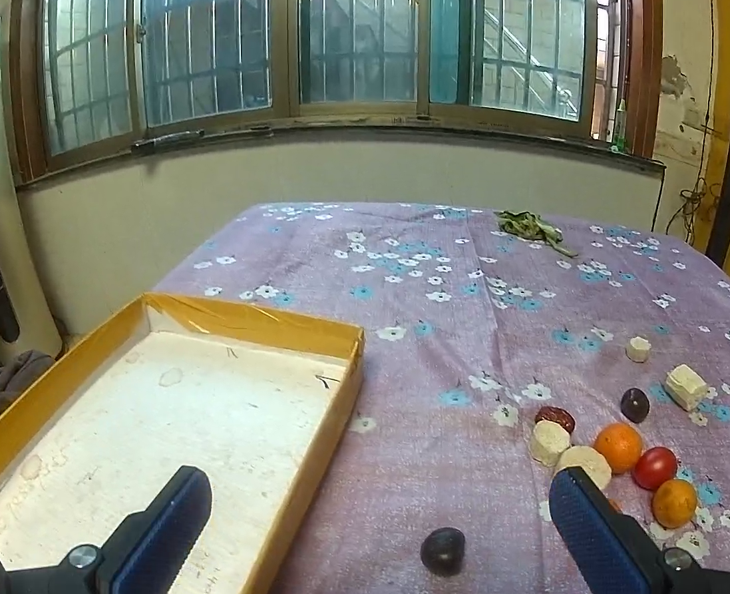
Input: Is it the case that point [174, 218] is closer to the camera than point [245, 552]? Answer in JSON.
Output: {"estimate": false}
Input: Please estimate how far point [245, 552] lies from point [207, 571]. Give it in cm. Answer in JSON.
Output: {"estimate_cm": 2.5}
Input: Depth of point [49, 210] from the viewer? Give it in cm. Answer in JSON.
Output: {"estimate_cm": 143.7}
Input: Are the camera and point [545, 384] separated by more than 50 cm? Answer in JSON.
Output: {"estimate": false}
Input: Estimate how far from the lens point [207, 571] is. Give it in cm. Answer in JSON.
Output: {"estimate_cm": 17.1}
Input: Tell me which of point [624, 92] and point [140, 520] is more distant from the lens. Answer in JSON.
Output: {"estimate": "point [624, 92]"}
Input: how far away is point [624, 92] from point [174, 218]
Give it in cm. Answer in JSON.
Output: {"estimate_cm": 174.9}
